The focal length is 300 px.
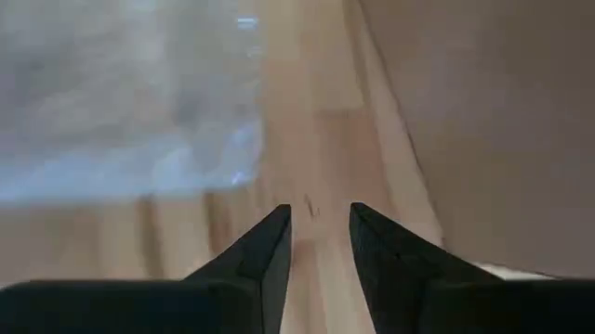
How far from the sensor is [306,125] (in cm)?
20.1

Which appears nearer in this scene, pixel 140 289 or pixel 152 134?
pixel 140 289

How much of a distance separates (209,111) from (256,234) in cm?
12.1

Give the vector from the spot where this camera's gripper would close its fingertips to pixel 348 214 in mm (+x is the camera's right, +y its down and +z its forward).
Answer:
(23, 13, 94)

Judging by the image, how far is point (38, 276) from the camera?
139mm

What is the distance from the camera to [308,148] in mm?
199

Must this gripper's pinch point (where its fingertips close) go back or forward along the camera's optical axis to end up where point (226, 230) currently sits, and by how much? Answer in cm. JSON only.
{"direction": "forward", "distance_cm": 6.3}

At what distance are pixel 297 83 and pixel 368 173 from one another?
7.9 centimetres

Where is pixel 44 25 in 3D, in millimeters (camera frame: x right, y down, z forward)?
(-131, -74, 154)

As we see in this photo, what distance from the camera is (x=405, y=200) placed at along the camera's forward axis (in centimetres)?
22.2

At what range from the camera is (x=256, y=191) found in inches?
7.17

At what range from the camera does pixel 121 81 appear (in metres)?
0.16

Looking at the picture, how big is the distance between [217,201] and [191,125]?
1.83 inches

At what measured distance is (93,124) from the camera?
15.6cm

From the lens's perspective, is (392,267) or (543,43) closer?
(392,267)

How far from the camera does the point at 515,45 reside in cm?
14.6

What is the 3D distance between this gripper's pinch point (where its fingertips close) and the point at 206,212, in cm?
8.7

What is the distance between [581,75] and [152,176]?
20.7 centimetres

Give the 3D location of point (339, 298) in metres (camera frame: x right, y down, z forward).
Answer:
(0.027, 0.083, 0.192)

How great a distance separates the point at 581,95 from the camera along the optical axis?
0.13 m

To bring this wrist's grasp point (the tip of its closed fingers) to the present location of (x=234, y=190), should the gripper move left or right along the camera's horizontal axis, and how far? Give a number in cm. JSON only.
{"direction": "left", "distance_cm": 4.8}

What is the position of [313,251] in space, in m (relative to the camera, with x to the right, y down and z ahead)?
(0.010, 0.053, 0.190)

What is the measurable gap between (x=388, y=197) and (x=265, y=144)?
97mm

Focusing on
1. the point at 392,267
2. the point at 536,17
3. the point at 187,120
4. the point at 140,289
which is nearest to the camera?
the point at 140,289

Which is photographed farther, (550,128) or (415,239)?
(550,128)

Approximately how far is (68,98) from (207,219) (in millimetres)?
95

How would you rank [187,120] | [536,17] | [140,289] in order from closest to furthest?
[140,289] < [536,17] < [187,120]
